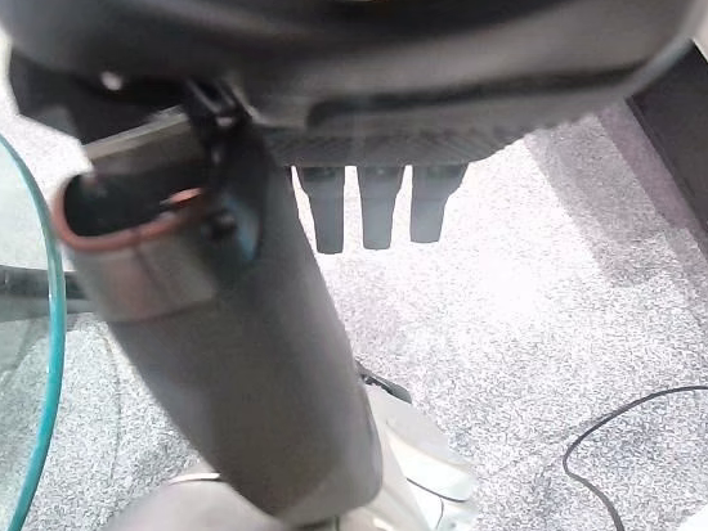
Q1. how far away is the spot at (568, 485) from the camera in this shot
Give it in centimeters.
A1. 51.5 centimeters

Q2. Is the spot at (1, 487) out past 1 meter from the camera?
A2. no

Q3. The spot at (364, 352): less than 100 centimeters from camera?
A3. yes

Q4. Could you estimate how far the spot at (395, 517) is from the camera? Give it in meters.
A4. 0.134 meters

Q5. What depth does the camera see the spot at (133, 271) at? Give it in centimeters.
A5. 4.9 centimeters

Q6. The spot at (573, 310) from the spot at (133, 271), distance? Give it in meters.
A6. 0.615 meters

